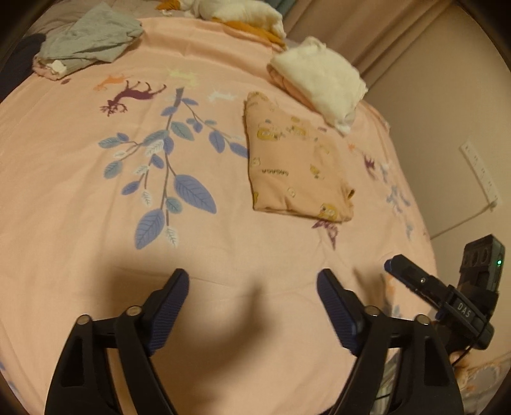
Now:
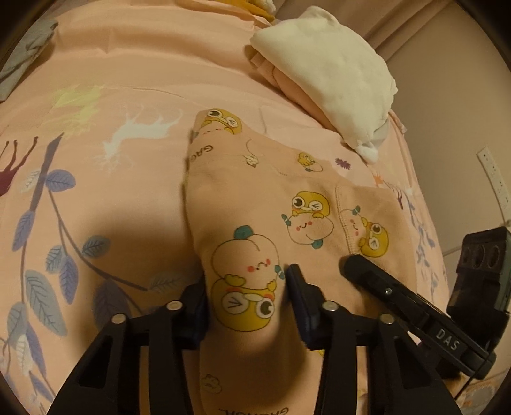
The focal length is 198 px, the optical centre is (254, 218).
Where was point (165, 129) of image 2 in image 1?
[233, 97]
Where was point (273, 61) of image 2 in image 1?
[283, 73]
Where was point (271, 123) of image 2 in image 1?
[281, 104]
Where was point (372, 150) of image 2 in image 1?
[346, 127]
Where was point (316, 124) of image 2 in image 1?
[307, 109]
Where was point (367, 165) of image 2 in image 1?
[343, 137]
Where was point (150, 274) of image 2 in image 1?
[233, 134]
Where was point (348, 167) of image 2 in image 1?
[326, 131]
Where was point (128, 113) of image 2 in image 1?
[215, 88]
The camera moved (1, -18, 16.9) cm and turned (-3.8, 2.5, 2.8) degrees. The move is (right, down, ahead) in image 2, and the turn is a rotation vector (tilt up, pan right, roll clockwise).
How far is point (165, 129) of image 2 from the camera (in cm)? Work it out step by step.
In image 1: (233, 97)
Lens distortion: too large to triangulate
Depth by eye ≈ 14.9 cm
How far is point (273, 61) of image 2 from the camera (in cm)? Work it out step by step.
In image 1: (283, 73)
Lens distortion: too large to triangulate
Depth by eye ≈ 22.5 cm
